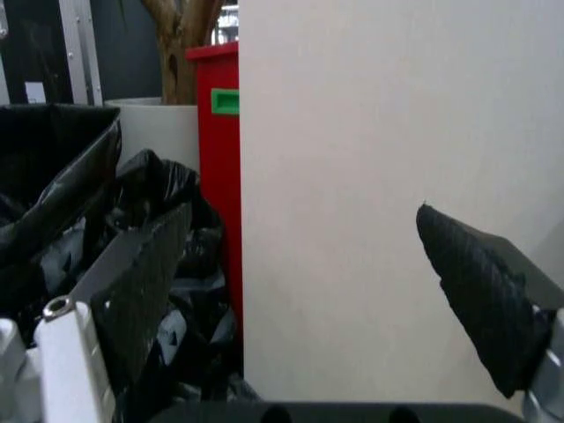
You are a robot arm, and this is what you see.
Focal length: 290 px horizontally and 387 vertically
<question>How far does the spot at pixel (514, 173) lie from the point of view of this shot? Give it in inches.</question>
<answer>The depth is 13.7 inches.</answer>
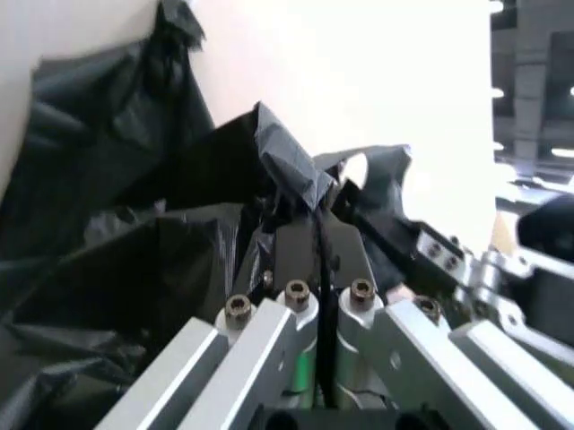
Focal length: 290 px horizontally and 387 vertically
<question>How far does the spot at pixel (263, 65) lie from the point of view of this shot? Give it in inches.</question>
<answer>The depth is 21.5 inches.</answer>
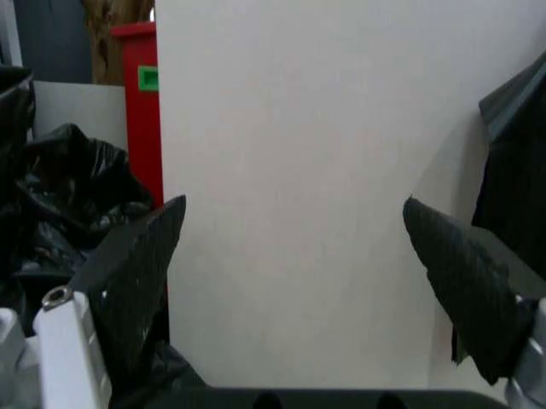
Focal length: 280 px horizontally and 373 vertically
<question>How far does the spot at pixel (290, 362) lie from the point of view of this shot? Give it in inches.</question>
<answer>The depth is 20.0 inches.</answer>
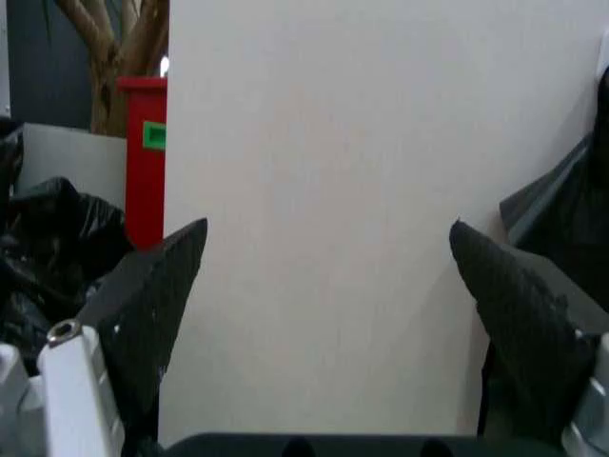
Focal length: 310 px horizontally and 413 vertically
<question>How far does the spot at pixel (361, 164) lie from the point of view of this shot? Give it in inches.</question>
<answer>The depth is 17.0 inches.</answer>
